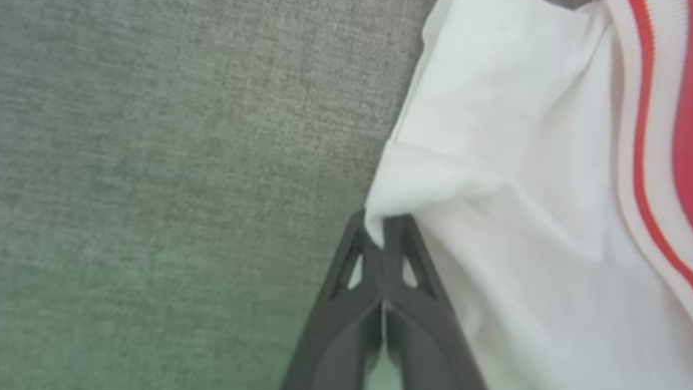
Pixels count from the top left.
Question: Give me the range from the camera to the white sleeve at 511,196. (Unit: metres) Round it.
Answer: ~0.11m

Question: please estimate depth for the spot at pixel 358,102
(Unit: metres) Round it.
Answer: ~0.11m

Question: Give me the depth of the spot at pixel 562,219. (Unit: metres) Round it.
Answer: ~0.11m

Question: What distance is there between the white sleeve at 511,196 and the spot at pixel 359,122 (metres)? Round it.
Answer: ~0.04m

